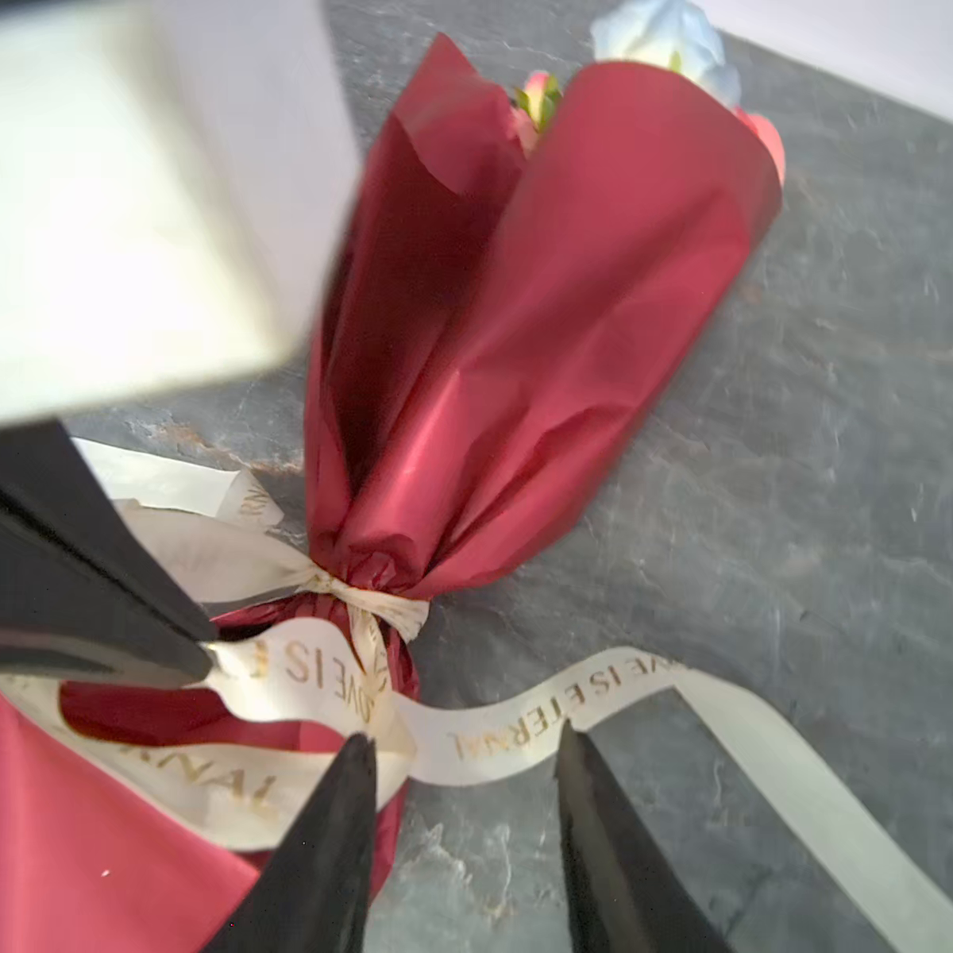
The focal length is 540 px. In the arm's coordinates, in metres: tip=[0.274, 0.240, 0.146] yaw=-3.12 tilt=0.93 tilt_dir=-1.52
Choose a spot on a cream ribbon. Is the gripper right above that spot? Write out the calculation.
Cream ribbon: pixel (519, 726)
Going straight down, the gripper lands at: (474, 751)
Gap right in the image: about 0.018 m
Gap up in the image: about 0.009 m
Image right, in the arm's axes = (cos(yaw), sin(yaw)) = (cos(-3.12), sin(-3.12)) = (-1.000, -0.022)
Image up, in the arm's axes = (-sin(yaw), cos(yaw)) = (0.022, -1.000)
Move = gap right * image right + gap up * image up = 0.018 * (-1.000, -0.022) + 0.009 * (0.022, -1.000) = (-0.018, -0.009) m
New position = tip + move = (0.274, 0.240) + (-0.018, -0.009) = (0.256, 0.231) m
Length of the move = sqrt((-0.018)^2 + (-0.009)^2) = 0.02012 m
Lined up (within 0.02 m)? 0.02012 >= 0.02, so no
